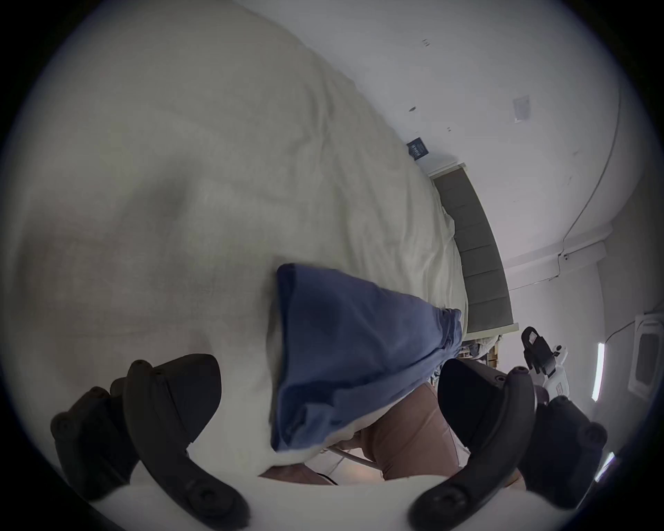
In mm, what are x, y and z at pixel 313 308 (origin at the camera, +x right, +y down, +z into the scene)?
(-15, 32, 147)

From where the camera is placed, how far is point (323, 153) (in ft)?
0.780

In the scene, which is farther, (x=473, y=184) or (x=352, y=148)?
(x=473, y=184)

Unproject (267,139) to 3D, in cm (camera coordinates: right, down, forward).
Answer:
(-6.7, -13.0, 16.7)

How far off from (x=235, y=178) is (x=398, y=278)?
0.912 ft

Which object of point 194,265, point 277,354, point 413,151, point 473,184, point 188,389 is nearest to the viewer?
point 188,389

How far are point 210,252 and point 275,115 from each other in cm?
18.8

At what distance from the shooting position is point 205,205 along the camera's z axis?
111mm

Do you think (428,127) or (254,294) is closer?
(254,294)

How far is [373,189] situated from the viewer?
0.330m

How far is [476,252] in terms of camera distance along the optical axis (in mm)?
973

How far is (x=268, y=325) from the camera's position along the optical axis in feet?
0.419

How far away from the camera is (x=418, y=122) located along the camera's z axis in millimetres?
926

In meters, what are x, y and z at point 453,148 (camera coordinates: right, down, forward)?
(0.882, -0.857, 1.083)

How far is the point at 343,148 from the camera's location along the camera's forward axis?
28.9cm

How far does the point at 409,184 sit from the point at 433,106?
766 mm

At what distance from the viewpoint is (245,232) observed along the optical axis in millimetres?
132

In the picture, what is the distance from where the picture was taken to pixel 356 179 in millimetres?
288

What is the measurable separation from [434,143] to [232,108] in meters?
1.415

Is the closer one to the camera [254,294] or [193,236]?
[193,236]

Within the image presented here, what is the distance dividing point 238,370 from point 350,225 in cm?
19.8

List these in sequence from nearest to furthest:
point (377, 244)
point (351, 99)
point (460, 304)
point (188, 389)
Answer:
point (188, 389), point (377, 244), point (351, 99), point (460, 304)
